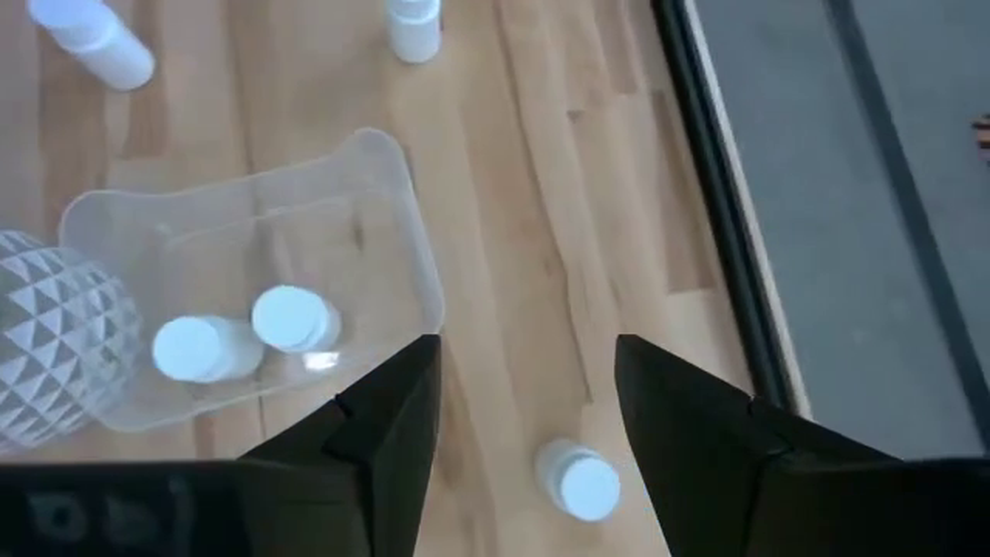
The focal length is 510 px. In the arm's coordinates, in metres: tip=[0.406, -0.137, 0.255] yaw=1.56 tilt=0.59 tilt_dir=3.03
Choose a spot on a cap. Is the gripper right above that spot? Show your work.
Cap: pixel (294, 317)
Where the gripper would land: (482, 383)
Offset right in the picture ≈ -0.113 m
Offset up in the picture ≈ 0.036 m
Picture right, in the arm's axes = (cos(yaw), sin(yaw)) = (cos(1.56), sin(1.56)) = (0.011, 1.000)
Picture up, in the arm's axes = (-sin(yaw), cos(yaw)) = (-1.000, 0.011)
Move = offset right × picture right + offset up × picture up = -0.113 × (0.011, 1.000) + 0.036 × (-1.000, 0.011) = (-0.037, -0.113) m
New position = tip + move = (0.406, -0.137) + (-0.037, -0.113) = (0.369, -0.250) m
Distance to move = √((-0.037)² + (-0.113)²) = 0.119 m
Lined up (within 0.02 m)? 0.119 ≥ 0.02, so no
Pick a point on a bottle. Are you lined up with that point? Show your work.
Bottle: pixel (418, 44)
Where the gripper would land: (482, 383)
Offset right in the picture ≈ -0.054 m
Offset up in the picture ≈ 0.258 m
Picture right, in the arm's axes = (cos(yaw), sin(yaw)) = (cos(1.56), sin(1.56)) = (0.011, 1.000)
Picture up, in the arm's axes = (-sin(yaw), cos(yaw)) = (-1.000, 0.011)
Move = offset right × picture right + offset up × picture up = -0.054 × (0.011, 1.000) + 0.258 × (-1.000, 0.011) = (-0.259, -0.051) m
New position = tip + move = (0.406, -0.137) + (-0.259, -0.051) = (0.147, -0.188) m
Distance to move = √((-0.259)² + (-0.051)²) = 0.264 m
Lined up (within 0.02 m)? 0.264 ≥ 0.02, so no
